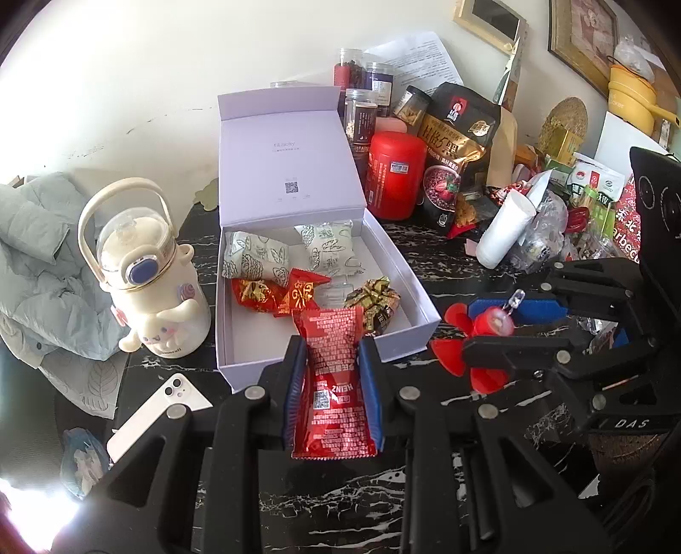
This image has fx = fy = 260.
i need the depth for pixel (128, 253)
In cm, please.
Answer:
The camera is 15.8 cm from pixel (128, 253).
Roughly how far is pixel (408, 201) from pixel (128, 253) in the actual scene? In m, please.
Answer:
About 0.439 m, straight-line.
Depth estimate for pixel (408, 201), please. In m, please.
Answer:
That's 0.457 m.
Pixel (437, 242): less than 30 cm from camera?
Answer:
no
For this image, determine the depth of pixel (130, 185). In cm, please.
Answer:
The depth is 15.4 cm.
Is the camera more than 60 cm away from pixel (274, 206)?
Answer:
no
